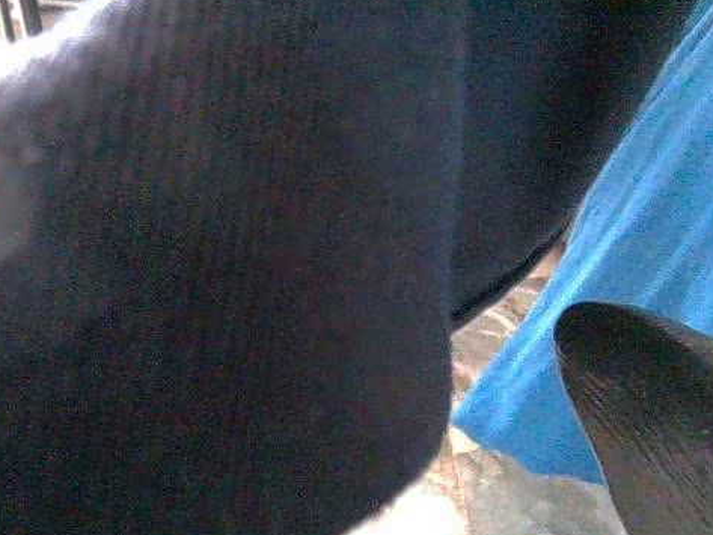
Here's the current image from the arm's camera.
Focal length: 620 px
The camera sees the spot at pixel (683, 460) at a depth of 7.2 centimeters.
Out of the spot at pixel (636, 365) and the spot at pixel (627, 113), closest to the camera is the spot at pixel (636, 365).
The camera's distance to the spot at pixel (651, 371) comes out to 8.0 centimeters.
Comparing how far the spot at pixel (651, 534) and the spot at pixel (439, 511) are from the camera, the farther is the spot at pixel (439, 511).
The range from the camera to the spot at pixel (588, 507) is 82.5 centimeters.
Straight-line distance, the spot at pixel (636, 365) to the spot at pixel (439, 511): 75.4 centimeters.
The spot at pixel (651, 534) and the spot at pixel (627, 113) are 7.5 centimeters apart.
